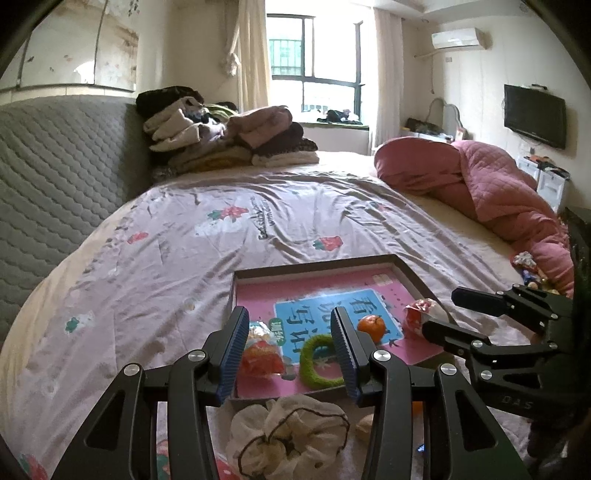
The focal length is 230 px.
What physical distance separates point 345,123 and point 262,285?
304.1cm

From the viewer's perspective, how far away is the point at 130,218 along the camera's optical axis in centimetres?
59.8

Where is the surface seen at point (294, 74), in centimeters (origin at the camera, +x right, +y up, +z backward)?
(4.3, 269.7, -265.4)

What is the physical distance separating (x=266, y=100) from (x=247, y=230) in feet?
7.528

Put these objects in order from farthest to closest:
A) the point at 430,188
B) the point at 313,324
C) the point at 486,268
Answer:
the point at 430,188 → the point at 486,268 → the point at 313,324

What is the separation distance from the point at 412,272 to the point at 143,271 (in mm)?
520

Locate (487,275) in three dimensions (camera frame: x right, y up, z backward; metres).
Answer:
(0.426, -0.049, -0.361)

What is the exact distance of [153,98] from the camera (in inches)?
36.59

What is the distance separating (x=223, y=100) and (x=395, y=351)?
284.8cm

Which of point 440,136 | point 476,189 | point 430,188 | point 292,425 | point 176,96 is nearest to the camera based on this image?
point 292,425

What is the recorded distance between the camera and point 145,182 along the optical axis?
999 millimetres

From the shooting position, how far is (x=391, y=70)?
2076 mm

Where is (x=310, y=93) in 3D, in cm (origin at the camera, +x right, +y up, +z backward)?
(28.1, 245.0, -287.2)

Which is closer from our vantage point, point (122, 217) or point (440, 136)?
point (122, 217)

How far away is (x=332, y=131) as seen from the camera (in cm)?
263.1

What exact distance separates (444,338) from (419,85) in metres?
3.654

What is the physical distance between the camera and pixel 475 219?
2.062 ft

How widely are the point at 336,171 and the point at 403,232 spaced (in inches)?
23.95

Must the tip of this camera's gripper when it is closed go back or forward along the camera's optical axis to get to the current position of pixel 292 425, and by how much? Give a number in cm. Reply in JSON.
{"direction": "forward", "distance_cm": 2.9}

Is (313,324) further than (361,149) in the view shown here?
No

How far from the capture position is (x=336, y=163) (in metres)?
1.230

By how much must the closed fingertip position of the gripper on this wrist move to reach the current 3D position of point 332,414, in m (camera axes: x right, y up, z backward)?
(0.037, -0.112, -0.038)

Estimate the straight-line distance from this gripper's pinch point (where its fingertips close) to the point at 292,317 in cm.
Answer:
20.0

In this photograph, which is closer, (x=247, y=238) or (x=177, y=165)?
(x=247, y=238)

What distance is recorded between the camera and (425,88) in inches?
87.27

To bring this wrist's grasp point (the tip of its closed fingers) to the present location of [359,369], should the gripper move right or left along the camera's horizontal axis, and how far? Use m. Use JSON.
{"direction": "right", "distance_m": 0.025}

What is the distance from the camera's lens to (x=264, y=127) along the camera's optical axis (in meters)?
1.087
